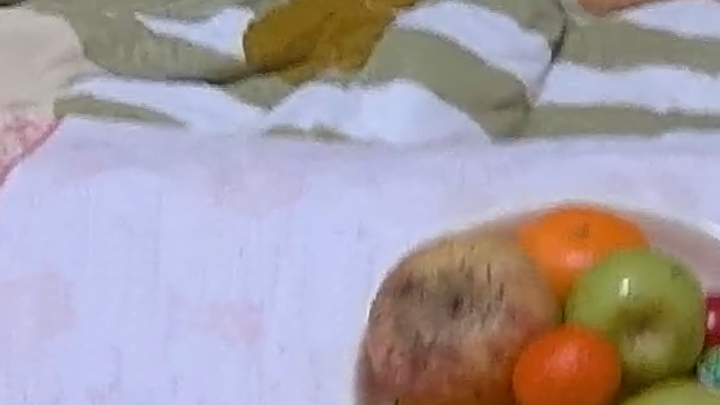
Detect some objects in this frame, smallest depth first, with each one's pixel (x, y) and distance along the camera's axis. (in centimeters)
green apple: [652, 306]; 33.9 cm
orange fruit: [563, 242]; 39.3 cm

